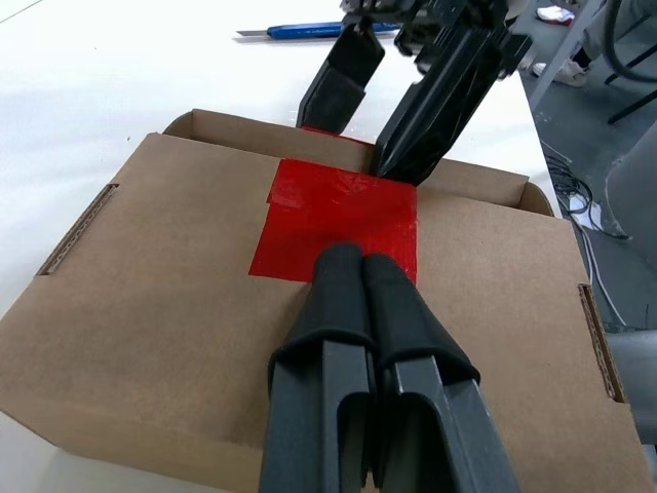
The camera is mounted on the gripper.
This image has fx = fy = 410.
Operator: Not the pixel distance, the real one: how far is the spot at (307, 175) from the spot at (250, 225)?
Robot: About 0.031 metres.
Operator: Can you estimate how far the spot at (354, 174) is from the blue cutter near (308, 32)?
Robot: Close to 0.245 metres.
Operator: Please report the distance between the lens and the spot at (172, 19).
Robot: That's 0.351 metres.
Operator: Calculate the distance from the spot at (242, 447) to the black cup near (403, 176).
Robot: I can't tell, because I don't see any black cup.
